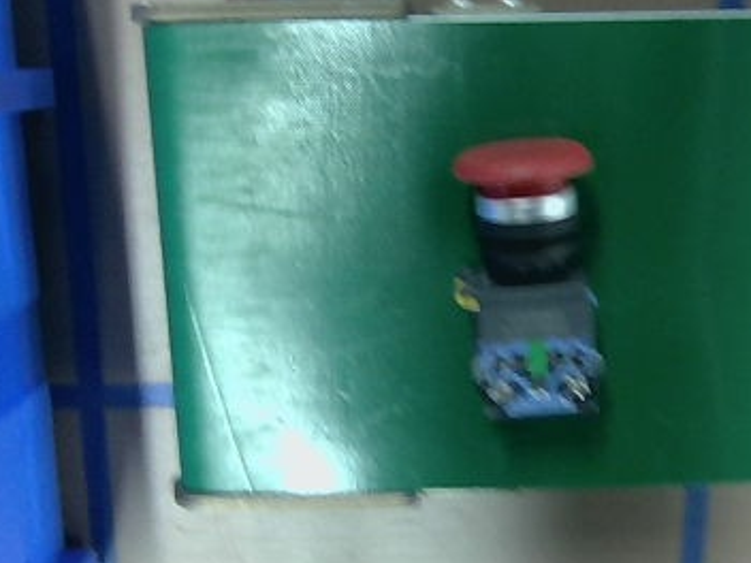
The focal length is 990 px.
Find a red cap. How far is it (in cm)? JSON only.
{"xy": [513, 169], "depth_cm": 28.4}
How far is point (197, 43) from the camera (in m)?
0.28
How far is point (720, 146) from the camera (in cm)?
29.6
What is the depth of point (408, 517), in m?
0.40
